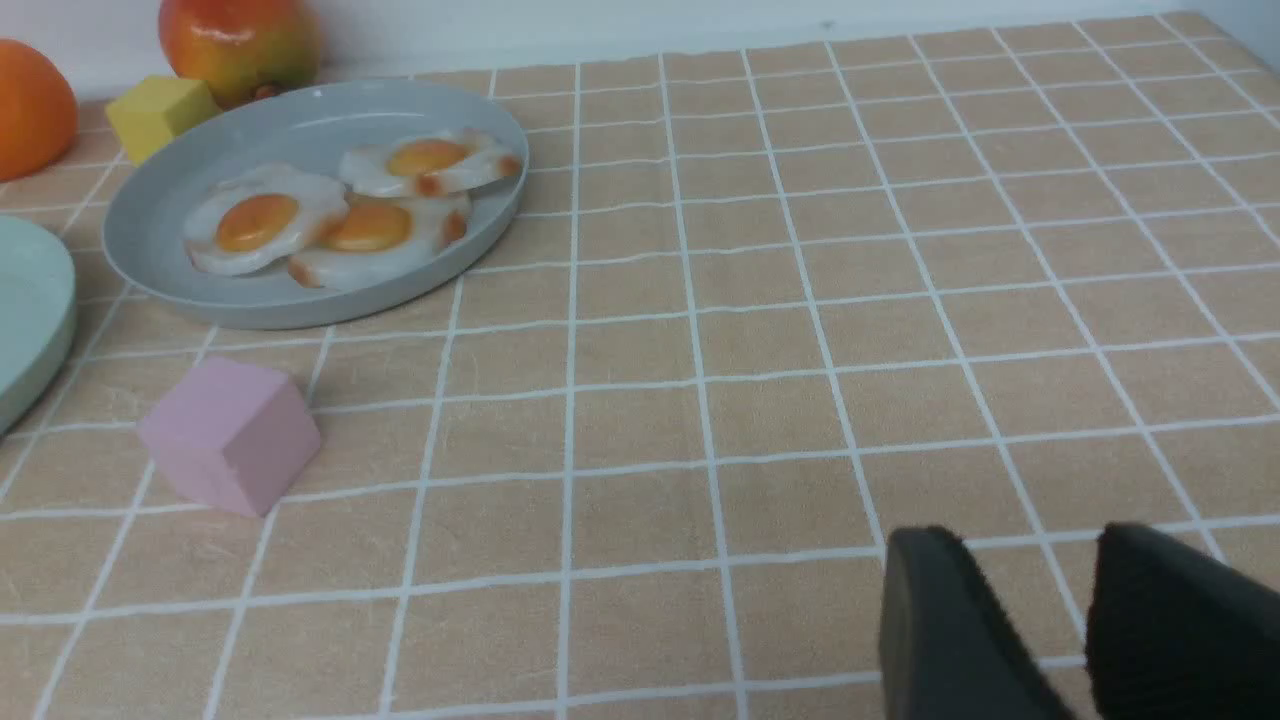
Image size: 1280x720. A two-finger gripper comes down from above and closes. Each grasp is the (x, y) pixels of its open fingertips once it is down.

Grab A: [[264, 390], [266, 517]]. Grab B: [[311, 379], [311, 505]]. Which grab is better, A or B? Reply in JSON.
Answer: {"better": "A", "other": "slips"}

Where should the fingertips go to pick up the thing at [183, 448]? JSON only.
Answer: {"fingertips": [[162, 532], [322, 389]]}

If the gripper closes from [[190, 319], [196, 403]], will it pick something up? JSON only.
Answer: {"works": false, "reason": "finger_hits_object"}

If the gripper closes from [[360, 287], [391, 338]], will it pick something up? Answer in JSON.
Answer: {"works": true}

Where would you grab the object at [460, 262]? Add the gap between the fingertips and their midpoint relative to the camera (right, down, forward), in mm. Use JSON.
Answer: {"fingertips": [[363, 277], [379, 355]], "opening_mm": 53, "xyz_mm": [-114, -25, 361]}

